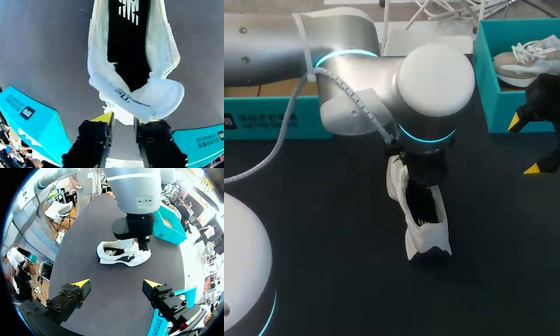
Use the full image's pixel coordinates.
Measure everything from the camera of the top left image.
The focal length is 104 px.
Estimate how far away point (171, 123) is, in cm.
26.9
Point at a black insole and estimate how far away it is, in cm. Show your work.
Location: (128, 30)
Edge pixels: (108, 33), (146, 33)
Size in the image = 146 − 108 = 38 px
Real size ≈ 5.6 cm
Depth = focal length × real size ÷ size in the image = 104 × 5.6 ÷ 38 = 15.3 cm
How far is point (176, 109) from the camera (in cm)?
24.6
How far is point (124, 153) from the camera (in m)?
0.36
